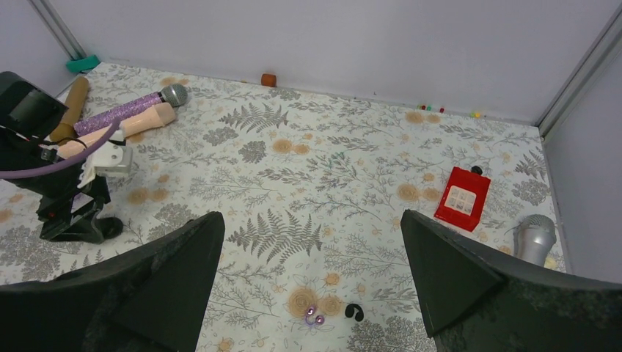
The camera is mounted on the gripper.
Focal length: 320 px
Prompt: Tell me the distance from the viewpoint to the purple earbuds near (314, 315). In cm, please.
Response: Close to 44.8 cm.

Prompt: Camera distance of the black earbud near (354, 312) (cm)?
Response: Somewhere near 44.4 cm.

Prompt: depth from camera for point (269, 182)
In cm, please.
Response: Looks like 59.4 cm.

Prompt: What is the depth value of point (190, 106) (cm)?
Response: About 73.6 cm from the camera.

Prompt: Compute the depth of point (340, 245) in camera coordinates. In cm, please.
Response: Roughly 51.2 cm.

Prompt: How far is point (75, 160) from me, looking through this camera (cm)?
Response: It's about 41.0 cm away.

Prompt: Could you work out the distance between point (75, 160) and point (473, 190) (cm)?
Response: approx 60.7 cm

